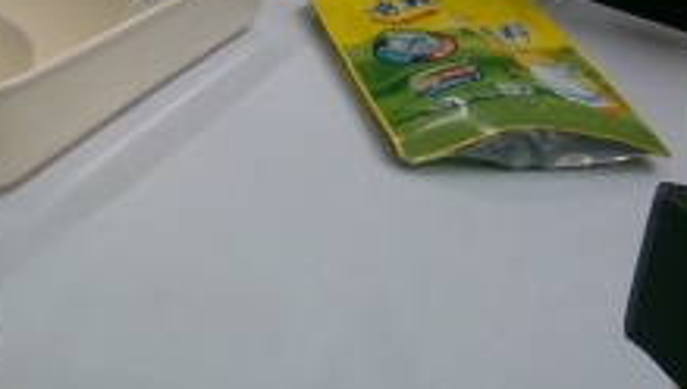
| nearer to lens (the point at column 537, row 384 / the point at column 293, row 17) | the point at column 537, row 384 |
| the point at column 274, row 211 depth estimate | 27 centimeters |
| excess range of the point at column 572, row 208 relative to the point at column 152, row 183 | 6 centimeters |
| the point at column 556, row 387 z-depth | 24 centimeters |
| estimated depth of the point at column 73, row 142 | 27 centimeters |
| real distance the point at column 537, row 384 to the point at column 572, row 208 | 11 centimeters |
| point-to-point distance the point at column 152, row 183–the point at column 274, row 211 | 5 centimeters |
